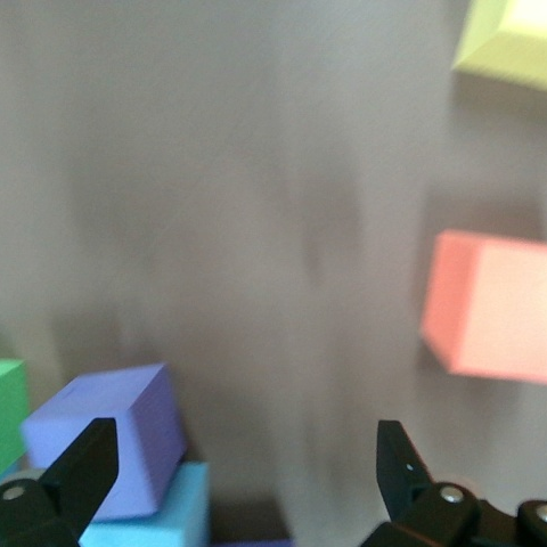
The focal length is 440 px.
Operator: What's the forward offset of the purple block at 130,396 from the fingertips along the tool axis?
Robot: Around 6.9 cm forward.
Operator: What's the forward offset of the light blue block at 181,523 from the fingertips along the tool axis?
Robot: Around 6.9 cm forward.
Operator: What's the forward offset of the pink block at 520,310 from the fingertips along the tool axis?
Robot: Around 3.4 cm forward.
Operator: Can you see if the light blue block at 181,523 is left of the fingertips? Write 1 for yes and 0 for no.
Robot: 1
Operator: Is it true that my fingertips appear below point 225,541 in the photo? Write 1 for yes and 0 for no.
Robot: 0.
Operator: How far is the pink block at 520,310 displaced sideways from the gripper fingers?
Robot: 11.9 cm to the right or so.
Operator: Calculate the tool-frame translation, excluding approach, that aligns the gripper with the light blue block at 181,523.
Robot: Go 4.1 cm to the left and 7.8 cm down.
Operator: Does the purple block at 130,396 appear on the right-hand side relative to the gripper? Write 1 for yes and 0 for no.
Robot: 0
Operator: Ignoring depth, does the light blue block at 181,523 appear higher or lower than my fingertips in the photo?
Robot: The light blue block at 181,523 is lower in the photo.
